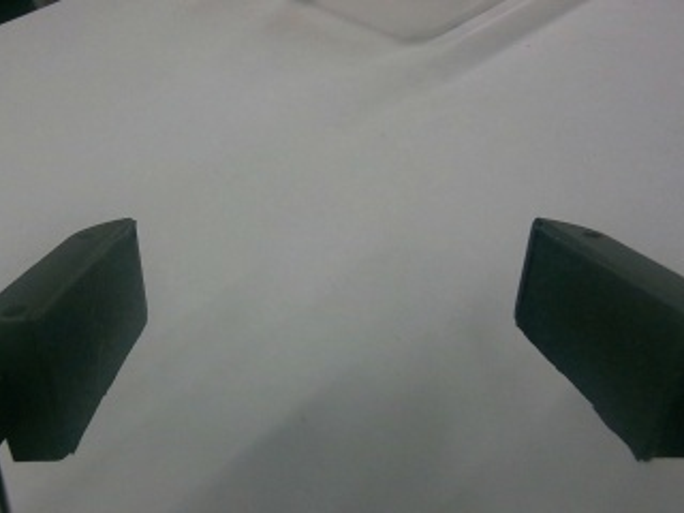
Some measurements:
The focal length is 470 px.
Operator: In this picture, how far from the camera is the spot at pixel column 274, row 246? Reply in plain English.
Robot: Somewhere near 163 millimeters.
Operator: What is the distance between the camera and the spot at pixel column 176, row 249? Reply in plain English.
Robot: I'd say 167 millimeters.
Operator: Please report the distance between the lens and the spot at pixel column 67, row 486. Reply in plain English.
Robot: Roughly 115 millimeters from the viewpoint.
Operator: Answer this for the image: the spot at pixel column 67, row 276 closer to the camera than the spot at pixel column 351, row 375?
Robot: yes
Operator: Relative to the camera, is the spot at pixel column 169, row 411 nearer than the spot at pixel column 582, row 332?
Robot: no
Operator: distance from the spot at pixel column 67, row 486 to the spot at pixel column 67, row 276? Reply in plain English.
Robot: Roughly 76 millimeters in a straight line.
